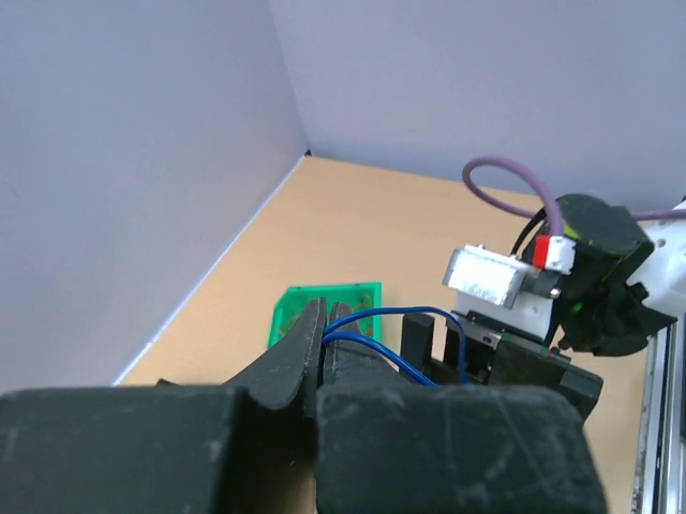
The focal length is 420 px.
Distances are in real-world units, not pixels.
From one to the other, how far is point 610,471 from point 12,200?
767 millimetres

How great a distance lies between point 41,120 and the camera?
0.494 metres

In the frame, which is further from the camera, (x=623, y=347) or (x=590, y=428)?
(x=590, y=428)

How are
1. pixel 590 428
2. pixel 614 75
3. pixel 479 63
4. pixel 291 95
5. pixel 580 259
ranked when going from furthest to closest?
pixel 291 95, pixel 479 63, pixel 614 75, pixel 590 428, pixel 580 259

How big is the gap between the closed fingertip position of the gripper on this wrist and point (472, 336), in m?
0.174

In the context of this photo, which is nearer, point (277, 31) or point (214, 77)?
point (214, 77)

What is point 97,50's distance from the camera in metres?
0.530

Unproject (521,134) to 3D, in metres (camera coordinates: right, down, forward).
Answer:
(0.310, -0.227, 0.737)

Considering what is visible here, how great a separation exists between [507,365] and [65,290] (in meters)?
0.576

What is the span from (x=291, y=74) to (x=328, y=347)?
88.5 cm

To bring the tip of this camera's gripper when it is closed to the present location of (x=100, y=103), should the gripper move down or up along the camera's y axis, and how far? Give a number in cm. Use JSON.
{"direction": "up", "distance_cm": 22.8}

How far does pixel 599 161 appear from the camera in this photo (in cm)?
70.6

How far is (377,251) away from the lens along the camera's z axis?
75.7 cm

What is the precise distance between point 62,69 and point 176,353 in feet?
1.426

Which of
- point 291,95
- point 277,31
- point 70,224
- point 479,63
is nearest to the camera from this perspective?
point 70,224

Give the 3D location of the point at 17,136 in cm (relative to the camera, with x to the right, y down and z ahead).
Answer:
(-37.8, -14.6, 47.8)

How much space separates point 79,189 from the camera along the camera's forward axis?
1.820ft

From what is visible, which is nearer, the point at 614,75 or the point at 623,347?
the point at 623,347

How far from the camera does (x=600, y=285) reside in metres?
0.302

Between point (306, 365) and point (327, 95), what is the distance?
34.12 inches

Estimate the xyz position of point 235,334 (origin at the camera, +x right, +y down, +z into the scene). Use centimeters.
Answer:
(-18.4, 11.9, 69.6)

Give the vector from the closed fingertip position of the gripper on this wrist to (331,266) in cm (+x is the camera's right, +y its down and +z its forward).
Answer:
(-2.0, -1.1, 60.4)

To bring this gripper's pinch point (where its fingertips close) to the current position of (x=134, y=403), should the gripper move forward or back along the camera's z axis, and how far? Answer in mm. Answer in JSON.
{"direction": "back", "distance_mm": 116}

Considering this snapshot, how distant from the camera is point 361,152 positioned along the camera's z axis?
94.4cm

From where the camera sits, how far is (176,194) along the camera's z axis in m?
0.697

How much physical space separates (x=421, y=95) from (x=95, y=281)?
2.063 ft

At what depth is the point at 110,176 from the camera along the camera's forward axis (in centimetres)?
58.8
